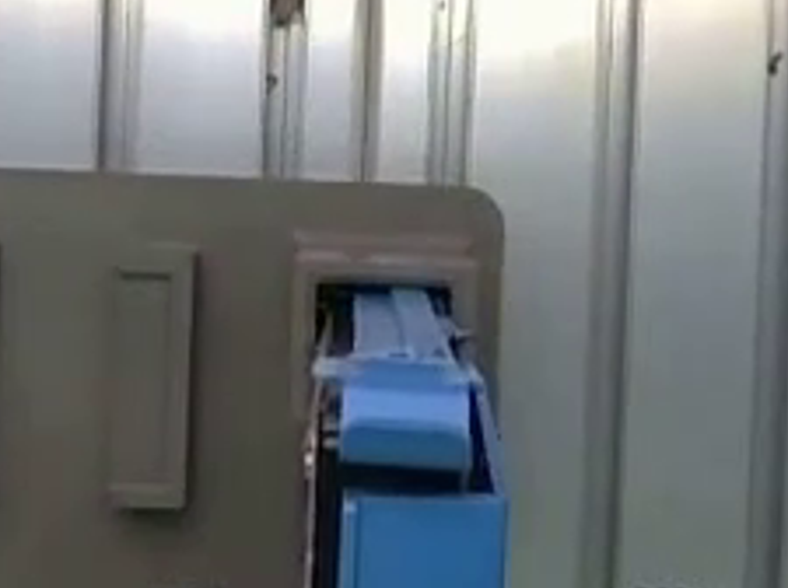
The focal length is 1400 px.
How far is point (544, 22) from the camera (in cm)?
33.4
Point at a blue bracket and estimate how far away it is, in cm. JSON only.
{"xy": [418, 446], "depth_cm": 17.3}
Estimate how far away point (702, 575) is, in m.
0.332
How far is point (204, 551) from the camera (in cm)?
32.4
